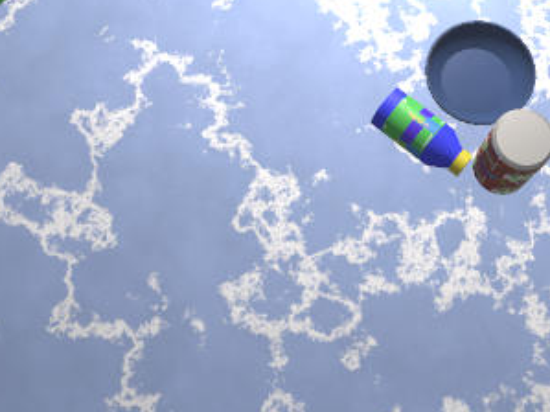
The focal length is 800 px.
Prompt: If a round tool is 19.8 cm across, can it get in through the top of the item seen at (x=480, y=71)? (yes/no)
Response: no

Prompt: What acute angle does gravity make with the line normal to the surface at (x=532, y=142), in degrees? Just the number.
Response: 0

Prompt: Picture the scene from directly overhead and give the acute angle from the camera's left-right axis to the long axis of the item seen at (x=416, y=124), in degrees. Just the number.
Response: 40

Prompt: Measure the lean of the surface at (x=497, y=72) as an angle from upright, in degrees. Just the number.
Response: 89

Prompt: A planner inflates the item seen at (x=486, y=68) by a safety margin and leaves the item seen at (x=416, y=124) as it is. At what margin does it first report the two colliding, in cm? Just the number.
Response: 1.1

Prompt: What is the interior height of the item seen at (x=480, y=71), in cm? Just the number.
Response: 3.2

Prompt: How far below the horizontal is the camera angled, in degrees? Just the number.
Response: 78

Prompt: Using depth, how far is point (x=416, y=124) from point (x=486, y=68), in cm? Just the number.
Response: 13.4

